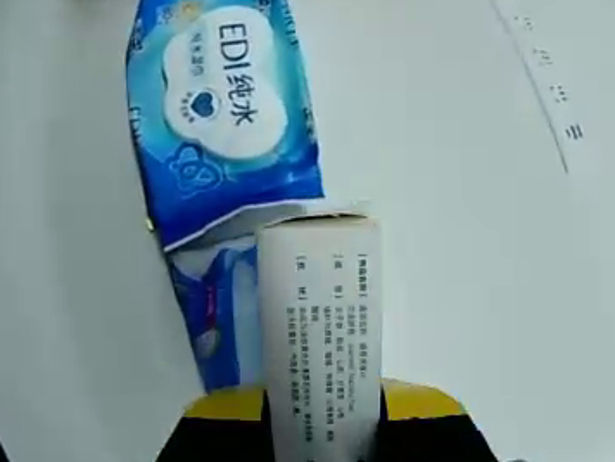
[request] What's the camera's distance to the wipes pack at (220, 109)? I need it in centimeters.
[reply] about 20.6 cm
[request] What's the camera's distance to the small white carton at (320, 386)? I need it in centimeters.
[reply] about 8.2 cm
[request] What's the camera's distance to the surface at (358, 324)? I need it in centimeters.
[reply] about 8.4 cm
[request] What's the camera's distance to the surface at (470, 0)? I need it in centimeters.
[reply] about 28.4 cm
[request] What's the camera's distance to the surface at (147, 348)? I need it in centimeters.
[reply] about 22.2 cm
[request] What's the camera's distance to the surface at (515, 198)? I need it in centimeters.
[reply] about 26.7 cm
